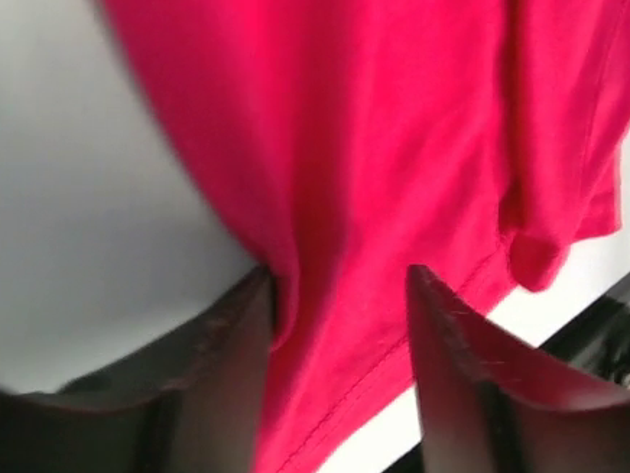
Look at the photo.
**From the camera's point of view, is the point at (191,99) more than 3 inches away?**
Yep

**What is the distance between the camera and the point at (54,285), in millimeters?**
The point at (54,285) sits 113 millimeters from the camera.

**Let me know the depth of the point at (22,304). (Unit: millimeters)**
The point at (22,304) sits 110 millimeters from the camera.

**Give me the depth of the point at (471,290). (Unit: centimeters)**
The camera sees the point at (471,290) at a depth of 21.1 centimeters.

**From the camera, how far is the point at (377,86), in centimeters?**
The depth of the point at (377,86) is 14.5 centimeters.

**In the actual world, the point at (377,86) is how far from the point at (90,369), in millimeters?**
From the point at (377,86) to the point at (90,369) it is 96 millimeters.

